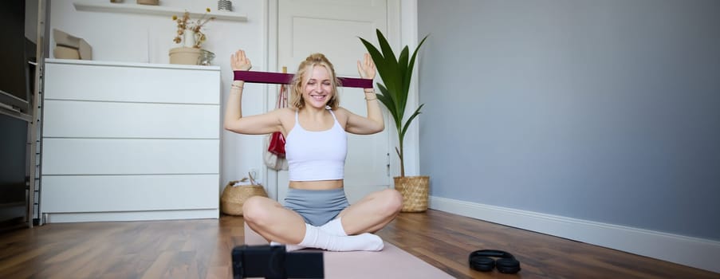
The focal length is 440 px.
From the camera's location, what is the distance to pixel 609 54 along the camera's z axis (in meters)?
1.97

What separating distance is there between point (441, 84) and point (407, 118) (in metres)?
0.63

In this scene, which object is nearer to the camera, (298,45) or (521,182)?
(521,182)

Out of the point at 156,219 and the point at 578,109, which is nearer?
the point at 578,109

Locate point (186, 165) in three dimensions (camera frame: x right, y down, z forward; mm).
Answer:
(-1249, 187, 3143)

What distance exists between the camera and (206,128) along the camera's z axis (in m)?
3.19

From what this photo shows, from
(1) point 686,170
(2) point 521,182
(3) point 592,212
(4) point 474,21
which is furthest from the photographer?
(4) point 474,21

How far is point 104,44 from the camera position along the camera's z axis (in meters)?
3.52

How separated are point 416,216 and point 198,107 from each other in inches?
70.2

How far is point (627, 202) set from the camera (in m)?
1.88

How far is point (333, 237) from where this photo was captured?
159cm

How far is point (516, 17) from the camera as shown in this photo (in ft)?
8.61

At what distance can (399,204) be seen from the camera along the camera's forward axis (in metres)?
1.71

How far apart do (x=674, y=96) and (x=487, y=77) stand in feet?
4.15

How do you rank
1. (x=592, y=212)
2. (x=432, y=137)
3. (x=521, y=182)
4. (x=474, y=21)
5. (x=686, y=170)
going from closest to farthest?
(x=686, y=170) → (x=592, y=212) → (x=521, y=182) → (x=474, y=21) → (x=432, y=137)

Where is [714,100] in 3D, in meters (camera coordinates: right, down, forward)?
(1.27, -0.14, 1.56)

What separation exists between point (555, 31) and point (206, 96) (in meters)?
2.35

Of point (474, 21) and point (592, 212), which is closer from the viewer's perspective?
point (592, 212)

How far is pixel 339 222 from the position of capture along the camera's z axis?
1.67 metres

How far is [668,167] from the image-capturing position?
67.4 inches

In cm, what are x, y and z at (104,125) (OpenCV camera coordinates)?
(-177, -10, 301)

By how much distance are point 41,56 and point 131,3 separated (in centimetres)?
91

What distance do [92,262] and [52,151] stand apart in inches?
65.5
